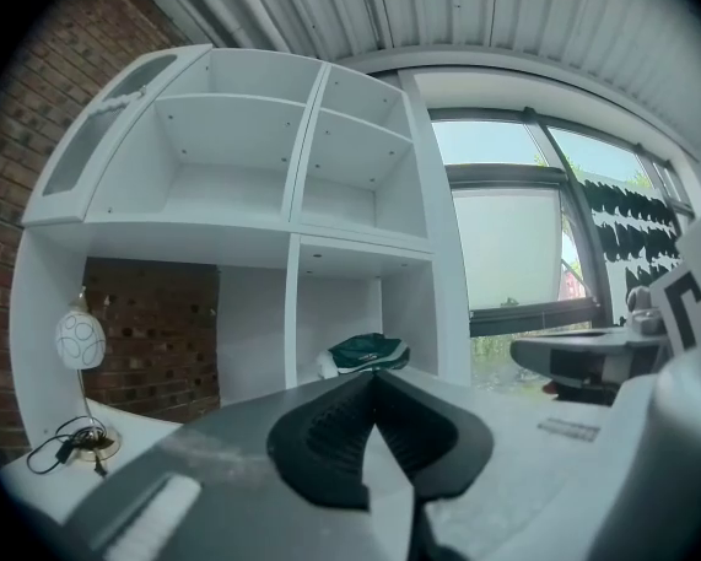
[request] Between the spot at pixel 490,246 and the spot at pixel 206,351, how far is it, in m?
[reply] About 1.627 m.
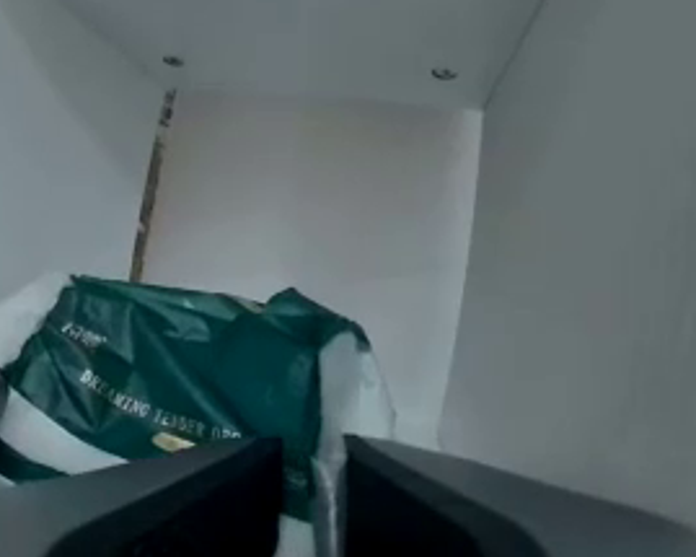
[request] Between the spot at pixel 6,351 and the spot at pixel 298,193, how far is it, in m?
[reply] About 0.231 m.
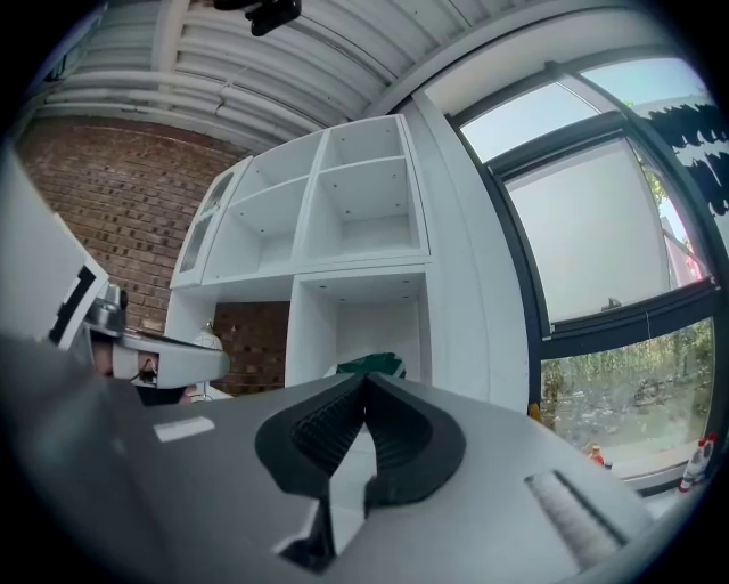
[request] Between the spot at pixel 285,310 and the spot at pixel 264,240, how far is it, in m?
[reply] About 0.486 m.
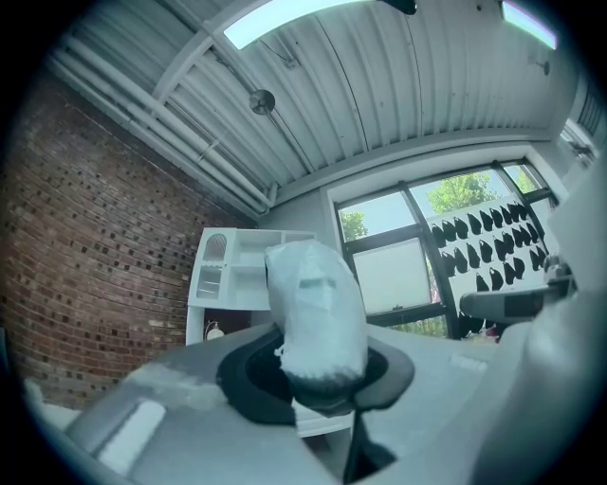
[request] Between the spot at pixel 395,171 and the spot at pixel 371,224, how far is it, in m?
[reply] About 0.699 m.
